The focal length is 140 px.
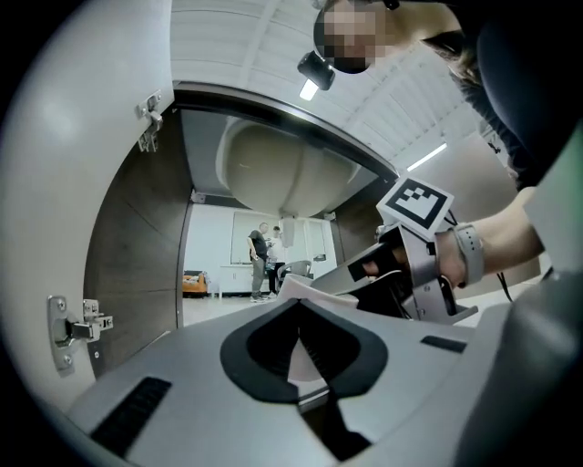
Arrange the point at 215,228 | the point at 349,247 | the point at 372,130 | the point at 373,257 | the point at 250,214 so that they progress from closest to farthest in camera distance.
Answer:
1. the point at 373,257
2. the point at 349,247
3. the point at 372,130
4. the point at 215,228
5. the point at 250,214

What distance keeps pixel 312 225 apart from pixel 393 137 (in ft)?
12.097

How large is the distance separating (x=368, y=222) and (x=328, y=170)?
329 millimetres

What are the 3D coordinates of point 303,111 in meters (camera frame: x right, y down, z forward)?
(0.023, -0.311, 0.287)

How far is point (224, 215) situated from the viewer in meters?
3.915

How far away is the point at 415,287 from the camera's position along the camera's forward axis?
3.41 inches

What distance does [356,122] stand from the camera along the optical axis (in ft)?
6.221

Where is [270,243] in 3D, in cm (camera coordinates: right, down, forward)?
(-56.3, 26.2, 310.0)

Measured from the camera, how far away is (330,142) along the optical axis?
312 millimetres

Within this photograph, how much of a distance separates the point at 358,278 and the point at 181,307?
571mm

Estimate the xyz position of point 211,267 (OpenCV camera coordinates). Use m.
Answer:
(-2.210, 0.938, 3.291)

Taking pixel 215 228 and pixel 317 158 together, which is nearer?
pixel 317 158

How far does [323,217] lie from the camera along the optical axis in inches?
32.40

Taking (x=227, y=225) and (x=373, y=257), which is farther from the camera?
(x=227, y=225)

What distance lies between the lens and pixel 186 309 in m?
1.406

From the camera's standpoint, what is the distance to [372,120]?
6.441ft

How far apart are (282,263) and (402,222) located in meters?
3.129

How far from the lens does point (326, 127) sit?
0.995ft

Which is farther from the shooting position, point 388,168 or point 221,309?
point 221,309

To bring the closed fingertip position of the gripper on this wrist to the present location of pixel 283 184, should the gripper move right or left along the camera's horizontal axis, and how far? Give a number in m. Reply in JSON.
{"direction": "left", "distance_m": 0.040}

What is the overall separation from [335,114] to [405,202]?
278.7 cm

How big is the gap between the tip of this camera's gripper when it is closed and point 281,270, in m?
2.080

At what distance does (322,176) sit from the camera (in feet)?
1.357

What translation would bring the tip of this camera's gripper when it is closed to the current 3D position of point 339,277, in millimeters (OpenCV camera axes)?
(38, -7, 25)

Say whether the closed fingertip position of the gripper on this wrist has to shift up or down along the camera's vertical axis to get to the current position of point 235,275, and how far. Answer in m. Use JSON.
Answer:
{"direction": "down", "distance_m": 0.987}

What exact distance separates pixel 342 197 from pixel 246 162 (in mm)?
527

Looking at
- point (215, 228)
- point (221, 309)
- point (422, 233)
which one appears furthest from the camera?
point (215, 228)
